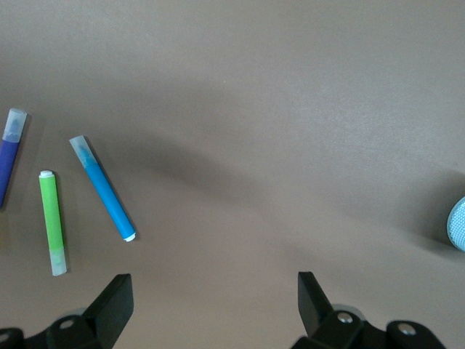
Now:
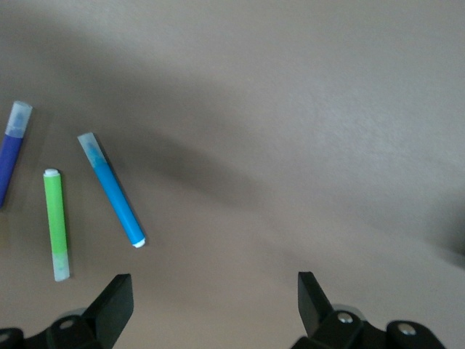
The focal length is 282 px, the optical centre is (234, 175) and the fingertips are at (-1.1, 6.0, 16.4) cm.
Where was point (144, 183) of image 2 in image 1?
[134, 181]
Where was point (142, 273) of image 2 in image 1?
[135, 266]
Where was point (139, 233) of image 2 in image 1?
[129, 227]
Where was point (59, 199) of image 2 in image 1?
[54, 199]
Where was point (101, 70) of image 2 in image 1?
[89, 78]
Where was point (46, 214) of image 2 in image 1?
[42, 213]
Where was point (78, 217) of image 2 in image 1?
[73, 215]
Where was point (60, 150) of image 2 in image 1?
[54, 153]
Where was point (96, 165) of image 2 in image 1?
[87, 165]
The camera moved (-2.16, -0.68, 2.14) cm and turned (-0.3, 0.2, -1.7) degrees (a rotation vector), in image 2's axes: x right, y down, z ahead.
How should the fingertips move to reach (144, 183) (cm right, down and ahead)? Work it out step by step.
Match in image 1: (134, 181)
Lens distortion: small, but the parallax is too slight for a reliable depth
Depth by eye ≈ 30.0 cm
Right of the camera = (x - centre x) · depth / focal length = (144 - 234) · 30.0 / 282 = -9.6 cm
Down from the camera = (y - centre y) · depth / focal length = (183 - 175) · 30.0 / 282 = 0.9 cm
From the fingertips = (right, down, depth) - fingertips = (-9.6, 0.9, 30.0) - (-1.1, 6.0, 16.4) = (-8.5, -5.1, 13.6) cm
Between the fingers? no
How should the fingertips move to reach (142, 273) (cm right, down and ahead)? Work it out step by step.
Match in image 1: (135, 266)
Lens distortion: small, but the parallax is too slight for a reliable depth
Depth by eye ≈ 32.7 cm
Right of the camera = (x - centre x) · depth / focal length = (142 - 234) · 32.7 / 282 = -10.7 cm
Down from the camera = (y - centre y) · depth / focal length = (273 - 175) · 32.7 / 282 = 11.4 cm
From the fingertips = (right, down, depth) - fingertips = (-10.7, 11.4, 32.7) - (-1.1, 6.0, 16.4) = (-9.6, 5.4, 16.3) cm
Between the fingers? no
